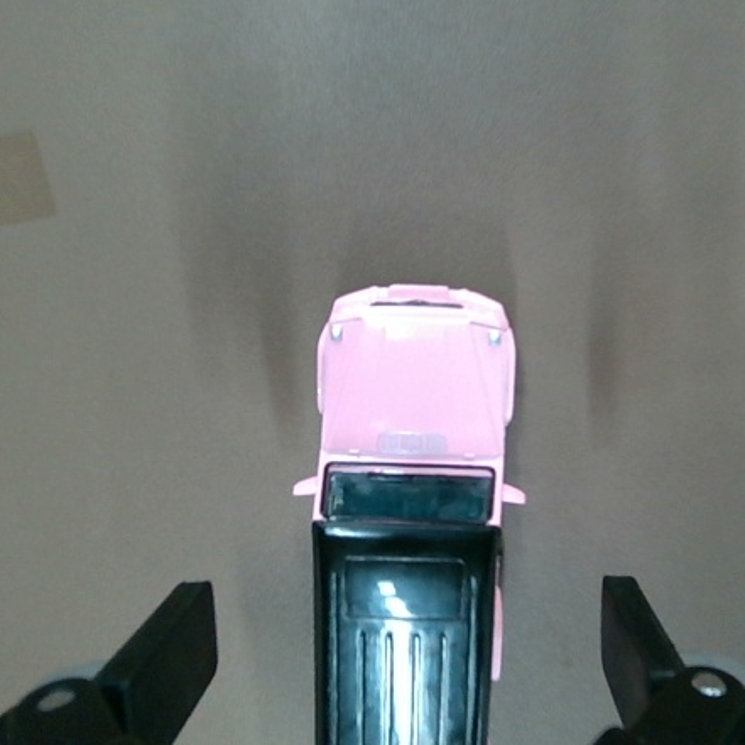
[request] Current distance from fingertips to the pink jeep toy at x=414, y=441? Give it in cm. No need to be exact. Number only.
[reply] 4
